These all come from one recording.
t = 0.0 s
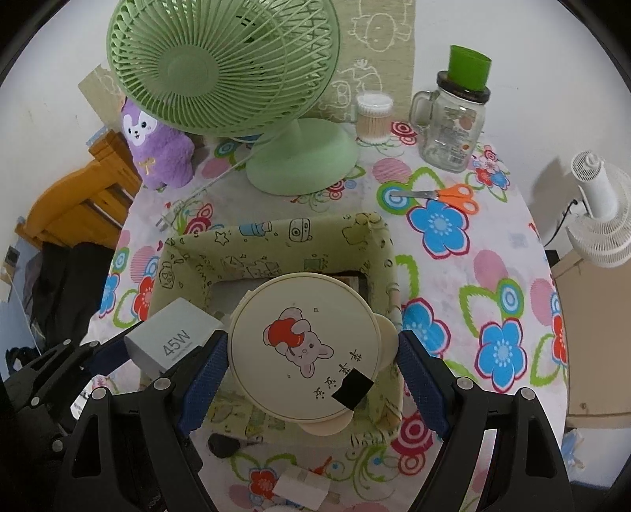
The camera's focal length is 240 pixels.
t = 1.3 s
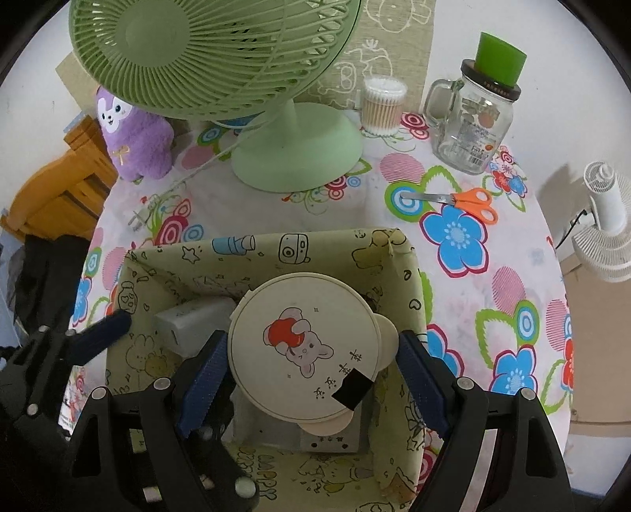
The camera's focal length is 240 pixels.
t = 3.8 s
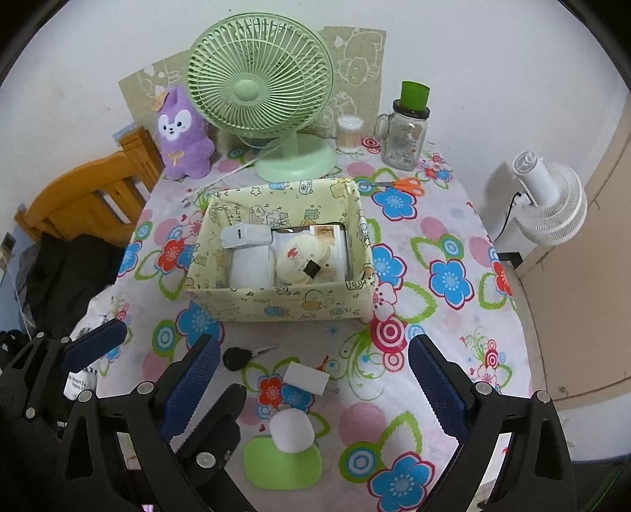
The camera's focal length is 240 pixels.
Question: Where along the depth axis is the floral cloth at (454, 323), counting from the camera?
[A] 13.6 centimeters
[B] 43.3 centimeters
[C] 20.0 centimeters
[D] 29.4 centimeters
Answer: D

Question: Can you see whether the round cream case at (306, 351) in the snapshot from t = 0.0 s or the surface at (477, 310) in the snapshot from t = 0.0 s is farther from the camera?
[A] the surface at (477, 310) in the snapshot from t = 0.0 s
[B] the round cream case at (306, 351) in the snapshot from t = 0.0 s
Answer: A

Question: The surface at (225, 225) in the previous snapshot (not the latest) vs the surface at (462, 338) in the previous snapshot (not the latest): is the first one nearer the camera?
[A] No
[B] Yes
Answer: A

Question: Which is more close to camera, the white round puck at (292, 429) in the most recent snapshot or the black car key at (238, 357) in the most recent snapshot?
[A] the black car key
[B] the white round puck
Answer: B

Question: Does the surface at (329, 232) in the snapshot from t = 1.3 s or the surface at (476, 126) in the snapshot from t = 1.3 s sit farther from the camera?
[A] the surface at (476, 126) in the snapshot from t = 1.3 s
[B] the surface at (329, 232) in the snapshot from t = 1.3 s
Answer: A

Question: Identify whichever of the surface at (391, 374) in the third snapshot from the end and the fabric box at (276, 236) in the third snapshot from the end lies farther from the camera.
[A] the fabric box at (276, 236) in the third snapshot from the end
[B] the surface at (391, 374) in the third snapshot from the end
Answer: A

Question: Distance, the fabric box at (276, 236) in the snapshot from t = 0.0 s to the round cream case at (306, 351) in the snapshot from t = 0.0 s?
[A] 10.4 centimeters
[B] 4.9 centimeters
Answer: A

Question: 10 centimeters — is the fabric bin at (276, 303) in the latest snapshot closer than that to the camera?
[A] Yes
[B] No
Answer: B

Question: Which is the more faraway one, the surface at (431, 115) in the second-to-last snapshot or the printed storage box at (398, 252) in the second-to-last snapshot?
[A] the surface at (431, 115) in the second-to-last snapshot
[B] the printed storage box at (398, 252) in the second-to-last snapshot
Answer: A

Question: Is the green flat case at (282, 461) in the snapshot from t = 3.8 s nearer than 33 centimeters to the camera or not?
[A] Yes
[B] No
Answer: A

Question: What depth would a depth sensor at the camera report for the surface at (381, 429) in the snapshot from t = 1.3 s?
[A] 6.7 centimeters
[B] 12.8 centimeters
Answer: B

